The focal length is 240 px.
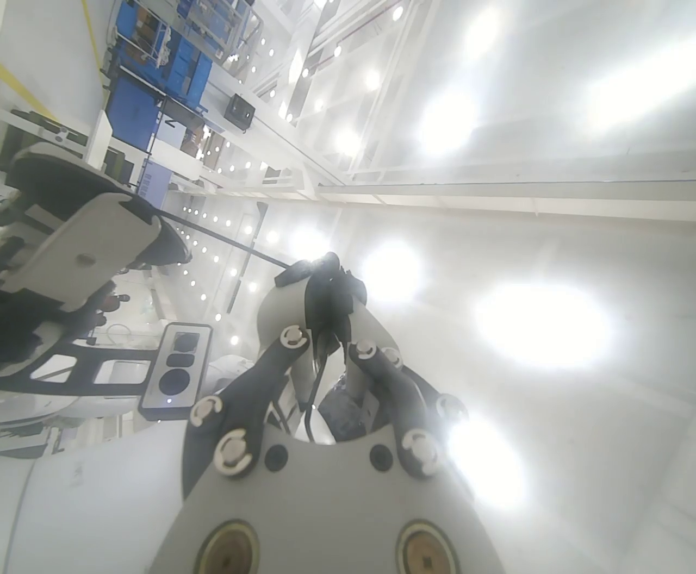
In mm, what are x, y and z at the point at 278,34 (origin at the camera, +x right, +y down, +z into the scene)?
(-1150, -5134, 4976)

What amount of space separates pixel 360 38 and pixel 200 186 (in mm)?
4797

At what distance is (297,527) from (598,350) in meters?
2.398

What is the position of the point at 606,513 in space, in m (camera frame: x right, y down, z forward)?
(1.636, 1.377, 1.463)

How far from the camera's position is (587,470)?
1.573m

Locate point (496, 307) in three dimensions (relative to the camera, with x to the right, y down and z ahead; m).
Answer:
(1.350, 0.186, 2.031)

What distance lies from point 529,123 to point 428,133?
1.030 m

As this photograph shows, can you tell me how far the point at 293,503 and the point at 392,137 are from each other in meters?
4.219

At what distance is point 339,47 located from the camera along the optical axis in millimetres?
4760

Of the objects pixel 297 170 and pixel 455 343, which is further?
pixel 297 170

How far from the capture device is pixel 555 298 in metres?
1.807

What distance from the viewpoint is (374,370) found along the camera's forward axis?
0.090 metres

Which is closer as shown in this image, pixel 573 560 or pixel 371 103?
pixel 573 560

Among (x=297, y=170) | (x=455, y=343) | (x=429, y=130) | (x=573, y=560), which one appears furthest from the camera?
(x=297, y=170)

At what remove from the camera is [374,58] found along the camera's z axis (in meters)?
4.178

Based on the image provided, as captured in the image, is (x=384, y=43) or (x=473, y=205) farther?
(x=384, y=43)

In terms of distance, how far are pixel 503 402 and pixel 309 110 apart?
589.0cm

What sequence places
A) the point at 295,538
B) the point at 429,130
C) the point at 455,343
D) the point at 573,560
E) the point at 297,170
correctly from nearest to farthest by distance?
the point at 295,538, the point at 573,560, the point at 455,343, the point at 429,130, the point at 297,170

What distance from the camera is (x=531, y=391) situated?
75.27 inches

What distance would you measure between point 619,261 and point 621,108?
1.043 metres

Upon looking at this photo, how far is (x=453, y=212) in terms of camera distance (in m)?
2.644

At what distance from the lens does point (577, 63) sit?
2.077m

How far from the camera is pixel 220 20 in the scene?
3.743m
